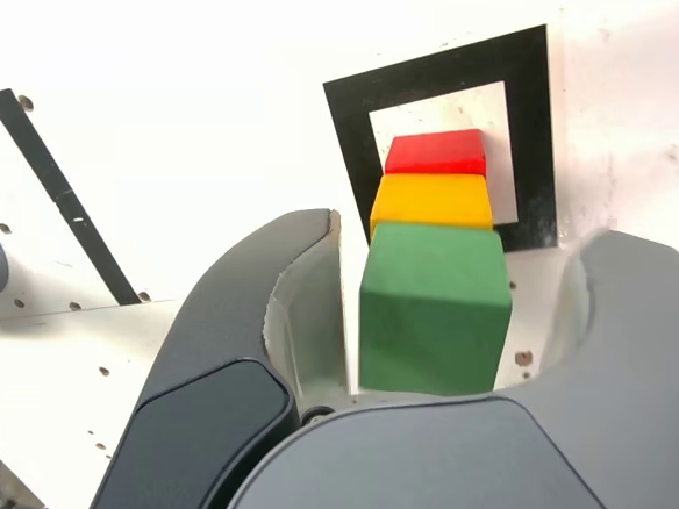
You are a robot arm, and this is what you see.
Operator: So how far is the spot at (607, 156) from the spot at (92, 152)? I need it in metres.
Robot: about 0.269 metres
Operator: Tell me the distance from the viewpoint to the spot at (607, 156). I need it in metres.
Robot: about 0.205 metres
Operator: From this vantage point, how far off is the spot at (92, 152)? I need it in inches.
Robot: about 10.2 inches
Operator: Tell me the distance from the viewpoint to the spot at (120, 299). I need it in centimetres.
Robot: about 31.8 centimetres
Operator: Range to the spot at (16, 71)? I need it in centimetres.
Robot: about 24.0 centimetres
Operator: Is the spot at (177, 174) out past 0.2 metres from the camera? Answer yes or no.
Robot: yes
